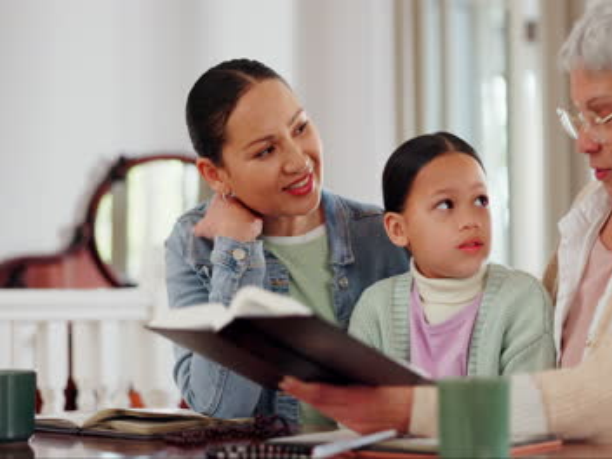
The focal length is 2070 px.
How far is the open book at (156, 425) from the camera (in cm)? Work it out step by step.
Edges: (34, 422), (253, 422)
Real size ≈ 25.5 cm
Apparent size = 253 − 34 = 219 px
Depth = focal length × real size / apparent size = 2070 × 25.5 / 219 = 241.0 cm
